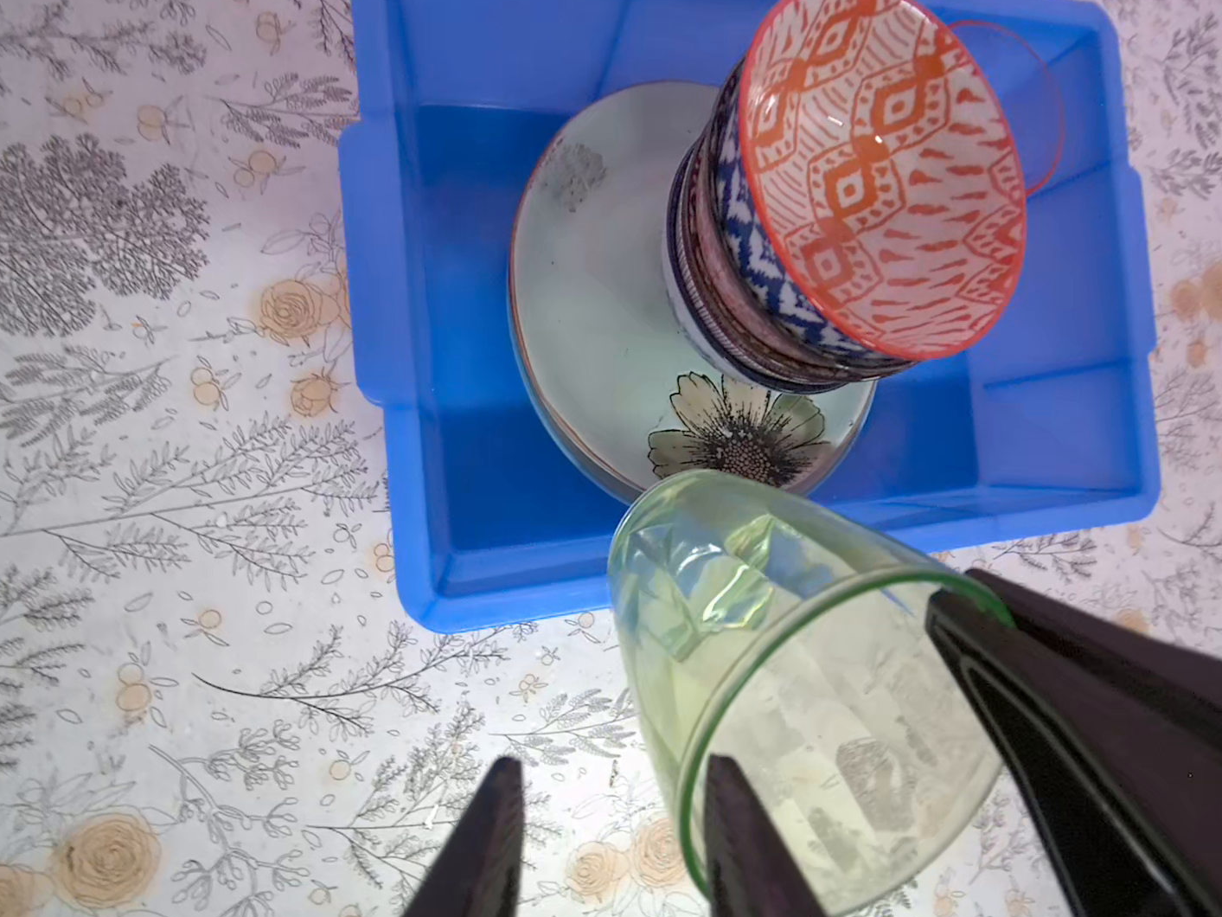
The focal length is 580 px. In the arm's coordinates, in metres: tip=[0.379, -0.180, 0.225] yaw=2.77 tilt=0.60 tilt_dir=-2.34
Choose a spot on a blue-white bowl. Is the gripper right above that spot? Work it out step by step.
Blue-white bowl: pixel (745, 243)
Going straight down, the gripper lands at: (503, 595)
Gap right in the image ≈ 0.059 m
Gap up in the image ≈ 0.119 m
Image right, in the arm's axes = (cos(yaw), sin(yaw)) = (cos(2.77), sin(2.77)) = (-0.932, 0.363)
Image up, in the arm's axes = (-sin(yaw), cos(yaw)) = (-0.363, -0.932)
Move = gap right · image right + gap up · image up = 0.059 · (-0.932, 0.363) + 0.119 · (-0.363, -0.932) = (-0.098, -0.089) m
New position = tip + move = (0.379, -0.180) + (-0.098, -0.089) = (0.281, -0.269) m
Length of the move = √((-0.098)² + (-0.089)²) = 0.132 m
Lined up (within 0.02 m)? 0.132 ≥ 0.02, so no
